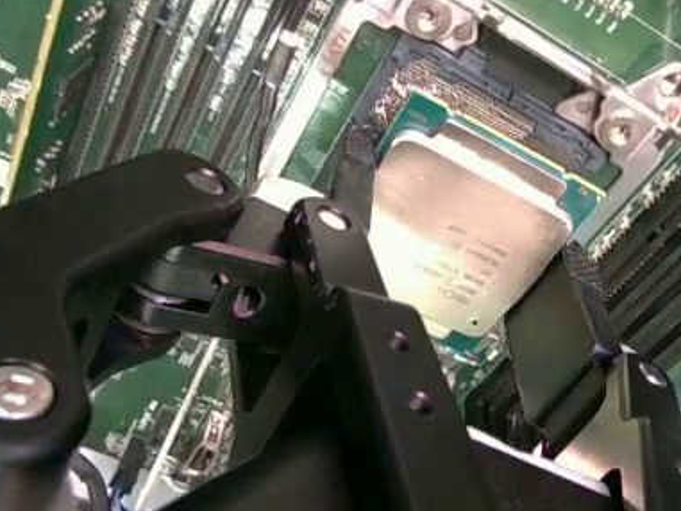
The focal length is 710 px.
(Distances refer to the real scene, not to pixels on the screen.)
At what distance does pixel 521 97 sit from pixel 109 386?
0.148 metres

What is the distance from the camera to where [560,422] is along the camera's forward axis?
0.123 meters

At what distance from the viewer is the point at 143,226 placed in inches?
3.67

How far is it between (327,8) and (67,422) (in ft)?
0.330

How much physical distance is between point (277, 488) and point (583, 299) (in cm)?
8.6

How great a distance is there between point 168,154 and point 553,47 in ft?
0.248

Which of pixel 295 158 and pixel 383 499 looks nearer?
pixel 383 499

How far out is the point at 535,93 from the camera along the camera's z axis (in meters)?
0.145

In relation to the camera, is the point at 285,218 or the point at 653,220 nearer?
the point at 285,218

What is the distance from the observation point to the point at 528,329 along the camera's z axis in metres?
0.147

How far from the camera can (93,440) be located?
23.3 cm

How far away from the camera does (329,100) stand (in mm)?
151

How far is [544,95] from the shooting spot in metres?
0.145

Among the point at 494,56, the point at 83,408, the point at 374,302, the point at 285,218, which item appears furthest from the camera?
the point at 494,56

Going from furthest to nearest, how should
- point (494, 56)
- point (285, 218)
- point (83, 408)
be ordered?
point (494, 56)
point (285, 218)
point (83, 408)

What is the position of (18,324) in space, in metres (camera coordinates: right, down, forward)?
(-0.031, 0.007, 0.071)

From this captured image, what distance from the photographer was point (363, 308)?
0.089 meters

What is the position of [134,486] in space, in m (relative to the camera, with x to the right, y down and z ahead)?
(-0.065, 0.074, 0.231)

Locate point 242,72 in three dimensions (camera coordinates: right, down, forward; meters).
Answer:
(-0.020, -0.038, 0.149)

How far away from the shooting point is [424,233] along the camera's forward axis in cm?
14.6

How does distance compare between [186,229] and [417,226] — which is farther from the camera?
[417,226]

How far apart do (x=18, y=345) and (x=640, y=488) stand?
2.89 inches

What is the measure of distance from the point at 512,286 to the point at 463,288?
0.010 meters
